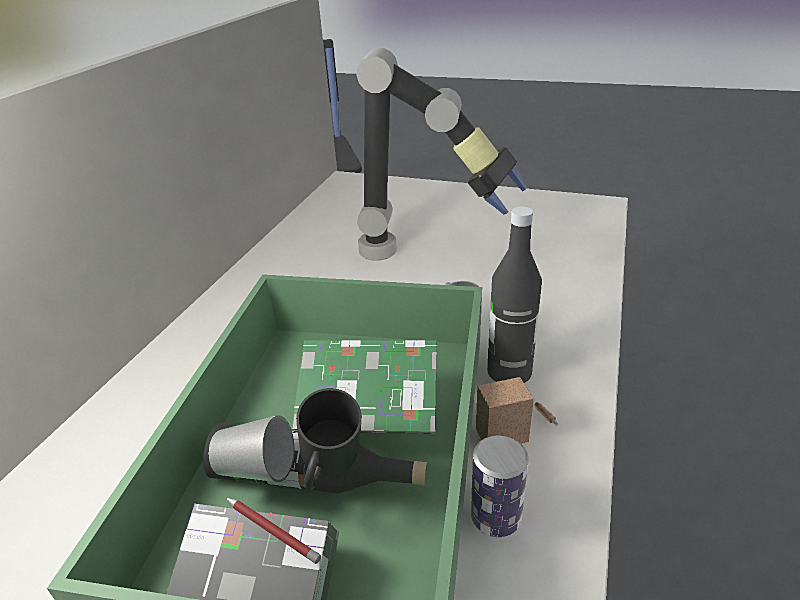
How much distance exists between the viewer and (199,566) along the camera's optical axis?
2.155 feet

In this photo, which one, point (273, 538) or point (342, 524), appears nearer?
point (273, 538)

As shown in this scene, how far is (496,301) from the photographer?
90.6cm

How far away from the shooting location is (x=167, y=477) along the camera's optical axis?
78.0cm

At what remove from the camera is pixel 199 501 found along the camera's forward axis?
0.813 m

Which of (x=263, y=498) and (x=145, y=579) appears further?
(x=263, y=498)

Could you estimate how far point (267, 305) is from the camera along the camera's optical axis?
42.49 inches

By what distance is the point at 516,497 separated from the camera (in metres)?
0.709

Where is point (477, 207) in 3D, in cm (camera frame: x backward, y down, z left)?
(-154.1, -24.2, -20.3)

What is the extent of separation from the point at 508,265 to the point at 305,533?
464 millimetres

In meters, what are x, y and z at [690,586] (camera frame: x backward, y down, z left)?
(-1.325, 0.645, -0.654)

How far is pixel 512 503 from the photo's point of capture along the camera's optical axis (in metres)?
0.711

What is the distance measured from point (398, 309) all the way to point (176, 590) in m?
0.562

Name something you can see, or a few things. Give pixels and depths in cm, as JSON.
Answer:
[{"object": "box", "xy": [504, 410], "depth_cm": 82.6}, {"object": "mug", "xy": [328, 428], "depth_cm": 79.1}]

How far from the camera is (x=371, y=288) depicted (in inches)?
40.86

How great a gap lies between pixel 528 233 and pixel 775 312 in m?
1.761

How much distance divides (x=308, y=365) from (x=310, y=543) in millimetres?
280

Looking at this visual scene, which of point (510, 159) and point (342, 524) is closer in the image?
point (342, 524)
